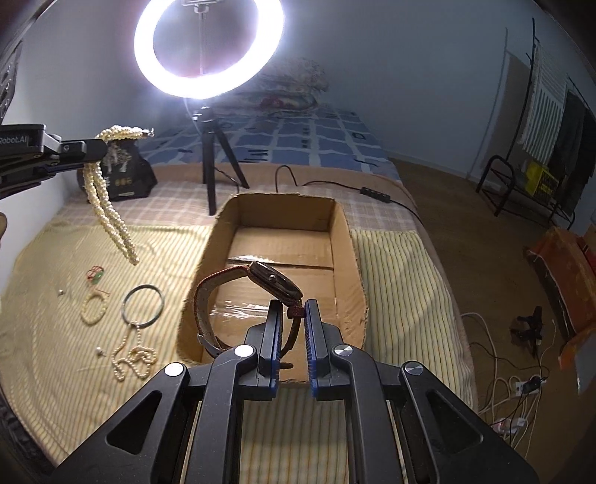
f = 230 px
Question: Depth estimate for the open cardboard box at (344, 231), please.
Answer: About 311 millimetres.

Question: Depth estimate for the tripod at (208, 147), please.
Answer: About 372 millimetres.

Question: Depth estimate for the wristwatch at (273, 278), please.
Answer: About 109 millimetres.

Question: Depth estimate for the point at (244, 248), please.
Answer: About 341 millimetres.

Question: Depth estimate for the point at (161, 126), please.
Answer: About 888 millimetres.

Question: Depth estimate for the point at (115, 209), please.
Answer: About 414 millimetres.

